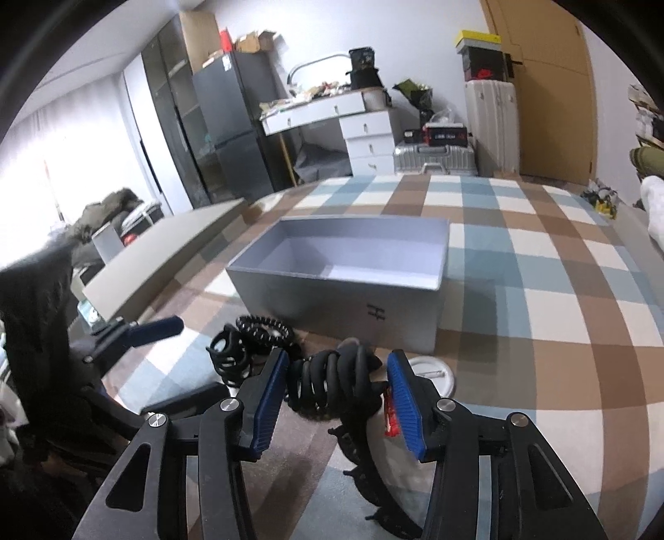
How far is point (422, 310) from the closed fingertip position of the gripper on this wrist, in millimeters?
59

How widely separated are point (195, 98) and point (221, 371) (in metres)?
2.618

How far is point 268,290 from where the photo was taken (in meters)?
0.206

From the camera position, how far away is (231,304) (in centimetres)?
28.2

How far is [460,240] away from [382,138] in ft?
4.888

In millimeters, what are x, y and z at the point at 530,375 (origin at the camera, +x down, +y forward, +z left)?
(63, 138, -137)

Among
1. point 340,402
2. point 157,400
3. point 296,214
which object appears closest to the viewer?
point 340,402

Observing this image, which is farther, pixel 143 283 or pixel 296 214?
pixel 296 214

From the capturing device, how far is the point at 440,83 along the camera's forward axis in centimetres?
131.0

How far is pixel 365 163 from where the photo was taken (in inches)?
63.72

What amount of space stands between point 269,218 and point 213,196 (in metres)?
2.429

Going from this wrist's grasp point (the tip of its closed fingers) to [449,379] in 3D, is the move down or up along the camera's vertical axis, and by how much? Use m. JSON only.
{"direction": "down", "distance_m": 0.025}

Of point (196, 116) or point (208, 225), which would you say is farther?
point (196, 116)

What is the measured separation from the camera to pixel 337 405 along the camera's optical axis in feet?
0.336

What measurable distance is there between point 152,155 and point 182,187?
653 mm

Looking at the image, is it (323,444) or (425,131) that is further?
(425,131)

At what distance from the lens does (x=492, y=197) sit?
36.5 cm

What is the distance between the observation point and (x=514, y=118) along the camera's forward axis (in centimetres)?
97.5

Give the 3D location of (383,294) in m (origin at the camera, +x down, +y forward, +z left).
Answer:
(0.004, 0.156, -0.027)

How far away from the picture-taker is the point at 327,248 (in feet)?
0.906

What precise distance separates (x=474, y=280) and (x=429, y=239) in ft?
0.208

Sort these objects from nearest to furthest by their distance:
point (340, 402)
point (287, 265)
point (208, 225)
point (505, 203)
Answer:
1. point (340, 402)
2. point (287, 265)
3. point (505, 203)
4. point (208, 225)

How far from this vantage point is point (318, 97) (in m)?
1.397

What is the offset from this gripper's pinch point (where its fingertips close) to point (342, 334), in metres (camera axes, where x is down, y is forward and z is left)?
(0.000, 0.072, -0.001)

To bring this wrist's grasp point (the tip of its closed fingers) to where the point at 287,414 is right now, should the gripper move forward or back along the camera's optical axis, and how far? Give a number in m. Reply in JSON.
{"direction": "forward", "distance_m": 0.035}

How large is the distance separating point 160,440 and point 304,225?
24.5 centimetres

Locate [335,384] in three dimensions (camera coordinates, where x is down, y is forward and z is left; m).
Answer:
(0.041, 0.104, 0.002)
